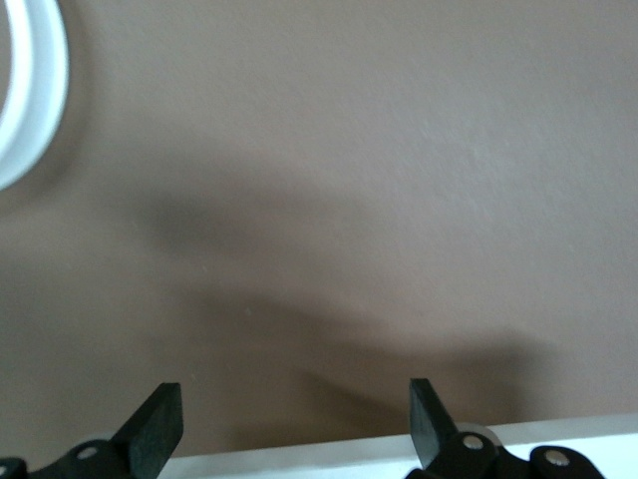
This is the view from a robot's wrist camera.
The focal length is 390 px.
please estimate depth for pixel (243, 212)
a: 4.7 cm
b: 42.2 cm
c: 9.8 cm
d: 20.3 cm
d
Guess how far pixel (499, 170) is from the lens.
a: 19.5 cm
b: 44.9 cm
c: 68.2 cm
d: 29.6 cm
a
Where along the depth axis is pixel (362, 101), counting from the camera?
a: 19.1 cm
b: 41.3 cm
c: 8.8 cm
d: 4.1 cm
a
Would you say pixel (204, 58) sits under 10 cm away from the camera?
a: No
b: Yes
a
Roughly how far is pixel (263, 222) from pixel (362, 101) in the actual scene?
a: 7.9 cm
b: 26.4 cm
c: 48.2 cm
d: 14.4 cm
a
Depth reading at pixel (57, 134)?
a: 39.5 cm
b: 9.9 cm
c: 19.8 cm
c
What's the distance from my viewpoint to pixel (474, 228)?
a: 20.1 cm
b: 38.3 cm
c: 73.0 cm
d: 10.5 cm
a
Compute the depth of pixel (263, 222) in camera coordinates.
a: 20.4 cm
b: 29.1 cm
a
